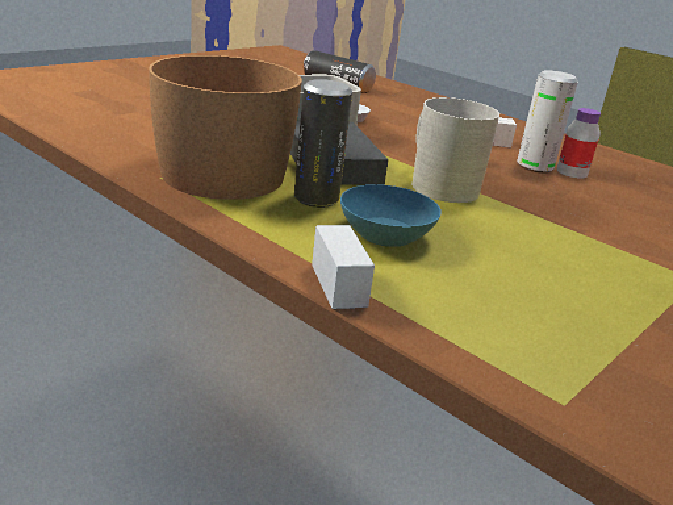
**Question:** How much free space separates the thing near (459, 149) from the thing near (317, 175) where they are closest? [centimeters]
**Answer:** 10.9 cm.

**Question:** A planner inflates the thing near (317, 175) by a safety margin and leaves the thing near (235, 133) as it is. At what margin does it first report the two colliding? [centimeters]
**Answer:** 1.2 cm.

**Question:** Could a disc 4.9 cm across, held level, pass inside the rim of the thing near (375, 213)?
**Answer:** Yes.

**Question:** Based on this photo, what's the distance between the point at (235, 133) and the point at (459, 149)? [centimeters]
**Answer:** 26.2 cm.

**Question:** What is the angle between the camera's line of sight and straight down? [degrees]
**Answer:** 63 degrees.

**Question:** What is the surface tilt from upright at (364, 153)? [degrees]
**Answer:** 89 degrees.

